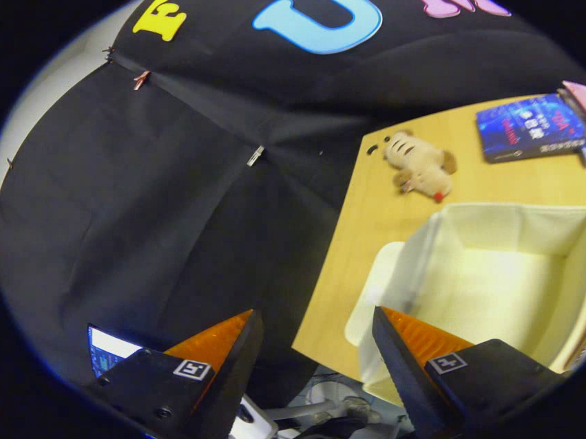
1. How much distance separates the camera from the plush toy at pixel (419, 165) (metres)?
0.420 m
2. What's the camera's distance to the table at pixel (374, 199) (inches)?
22.7 in
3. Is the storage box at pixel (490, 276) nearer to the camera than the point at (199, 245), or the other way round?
The storage box at pixel (490, 276)
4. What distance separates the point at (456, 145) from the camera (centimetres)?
41.7 cm
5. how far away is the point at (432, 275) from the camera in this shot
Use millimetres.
211 mm
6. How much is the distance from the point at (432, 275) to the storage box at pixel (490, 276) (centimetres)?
15.3 cm
